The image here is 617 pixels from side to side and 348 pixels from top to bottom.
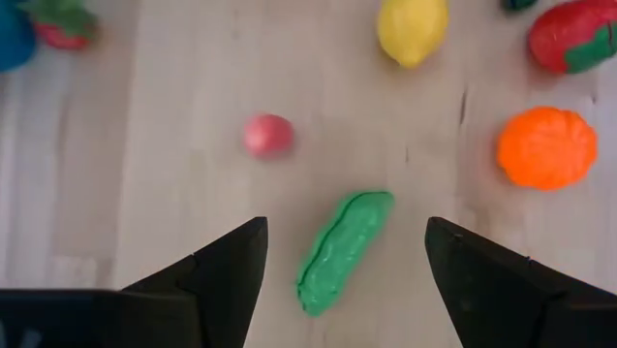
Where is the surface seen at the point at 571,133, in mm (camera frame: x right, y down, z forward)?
(153, -24, 179)

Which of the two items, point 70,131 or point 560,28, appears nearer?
point 560,28

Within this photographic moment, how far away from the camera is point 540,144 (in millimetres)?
182

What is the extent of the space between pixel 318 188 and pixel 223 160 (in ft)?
0.22

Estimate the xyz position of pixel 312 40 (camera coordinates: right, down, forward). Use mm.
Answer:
(3, -95, 223)

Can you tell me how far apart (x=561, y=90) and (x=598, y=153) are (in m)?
0.05

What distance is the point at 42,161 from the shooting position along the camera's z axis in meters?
0.22

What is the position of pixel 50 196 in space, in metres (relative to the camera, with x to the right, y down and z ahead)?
(-0.179, 0.016, 0.217)

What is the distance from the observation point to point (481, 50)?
0.22m

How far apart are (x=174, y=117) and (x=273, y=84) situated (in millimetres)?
73

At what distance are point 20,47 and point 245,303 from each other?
258 mm

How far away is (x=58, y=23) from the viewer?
20.5cm

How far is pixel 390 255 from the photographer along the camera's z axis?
20.8 cm

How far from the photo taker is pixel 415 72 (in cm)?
21.9

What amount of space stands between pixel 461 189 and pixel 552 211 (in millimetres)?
63

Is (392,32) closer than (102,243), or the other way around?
(392,32)

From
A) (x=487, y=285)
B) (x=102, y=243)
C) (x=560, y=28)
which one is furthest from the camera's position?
(x=102, y=243)

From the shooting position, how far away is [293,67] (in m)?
0.22

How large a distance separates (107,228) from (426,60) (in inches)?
9.83

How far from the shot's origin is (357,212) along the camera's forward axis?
190mm

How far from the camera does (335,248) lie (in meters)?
0.19

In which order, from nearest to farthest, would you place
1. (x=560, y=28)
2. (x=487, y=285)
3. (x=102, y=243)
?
1. (x=487, y=285)
2. (x=560, y=28)
3. (x=102, y=243)
